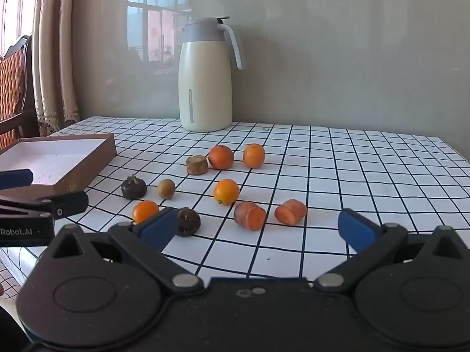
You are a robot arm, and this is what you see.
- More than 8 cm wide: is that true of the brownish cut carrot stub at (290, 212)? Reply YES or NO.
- NO
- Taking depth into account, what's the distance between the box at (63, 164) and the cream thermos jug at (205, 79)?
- About 36.9 cm.
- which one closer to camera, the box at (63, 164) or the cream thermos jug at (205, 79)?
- The box is the nearer one.
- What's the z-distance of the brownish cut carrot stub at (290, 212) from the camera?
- 26.5 cm.
